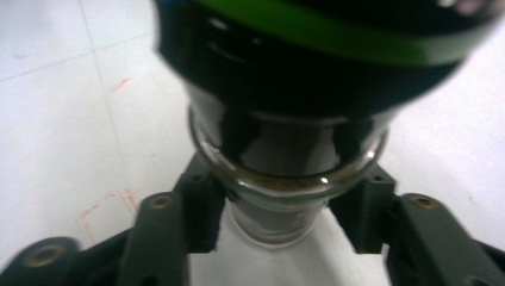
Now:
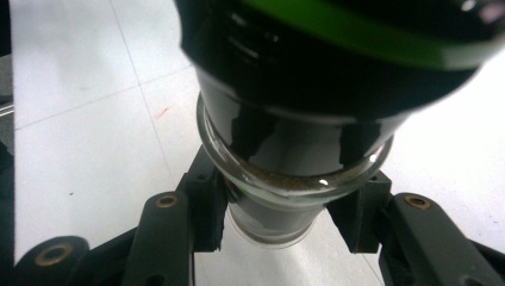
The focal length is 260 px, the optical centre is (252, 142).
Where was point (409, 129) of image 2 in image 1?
[442, 101]
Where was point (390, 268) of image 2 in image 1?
on the gripper
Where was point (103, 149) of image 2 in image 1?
[36, 131]
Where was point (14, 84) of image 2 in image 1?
out of view
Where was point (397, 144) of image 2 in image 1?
[428, 121]
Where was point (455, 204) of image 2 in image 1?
out of view
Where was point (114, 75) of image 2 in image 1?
[62, 41]
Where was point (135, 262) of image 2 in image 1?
on the gripper
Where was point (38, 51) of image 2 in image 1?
out of view
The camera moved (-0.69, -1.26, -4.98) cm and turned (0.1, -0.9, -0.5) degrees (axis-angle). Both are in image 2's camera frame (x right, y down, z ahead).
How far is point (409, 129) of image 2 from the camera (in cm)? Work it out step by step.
Match in image 1: (442, 101)
Lens distortion: small
Corrected for the turn = (442, 101) rotated by (-0.1, 0.9, 0.5) degrees = (449, 103)
Shift in x = 449 − 409 = 40 px
Pixels from centre = 449 − 252 = 197 px
Depth = (focal length × move right − pixels from centre × move ahead) / shift = (260 × (-0.69) − 197 × (-4.98)) / 40 = (-179.4 − (-981.06)) / 40 = 801.66 / 40 = 20.0 cm
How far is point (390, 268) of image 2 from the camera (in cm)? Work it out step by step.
Match in image 1: it moves with the camera, so can't triangulate
Depth ≈ 6.8 cm
